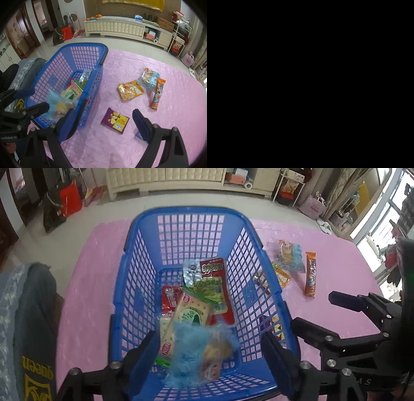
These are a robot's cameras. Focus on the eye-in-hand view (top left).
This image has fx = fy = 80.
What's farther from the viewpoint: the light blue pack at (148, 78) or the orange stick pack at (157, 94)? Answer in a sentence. Comparing how far the light blue pack at (148, 78) and the orange stick pack at (157, 94) are from the camera, the farther is the light blue pack.
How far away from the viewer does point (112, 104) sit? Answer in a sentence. The picture puts point (112, 104) at a depth of 24.8 centimeters.
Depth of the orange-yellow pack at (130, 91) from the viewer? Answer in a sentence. Along the camera's viewing axis, the orange-yellow pack at (130, 91) is 25.5 centimeters out.
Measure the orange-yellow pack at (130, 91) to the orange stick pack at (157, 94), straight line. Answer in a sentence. The Euclidean distance from the orange-yellow pack at (130, 91) to the orange stick pack at (157, 94) measures 9.3 centimeters.
